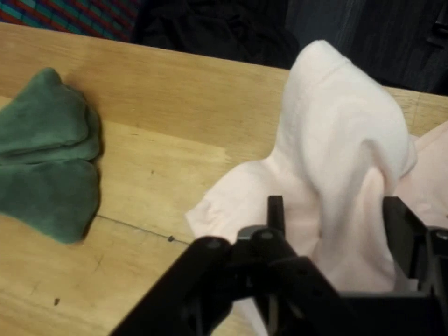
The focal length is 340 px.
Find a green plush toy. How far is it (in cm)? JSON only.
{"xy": [38, 133], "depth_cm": 25.4}
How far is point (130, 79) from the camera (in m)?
0.280
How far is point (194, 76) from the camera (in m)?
0.267
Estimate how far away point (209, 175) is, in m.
0.258
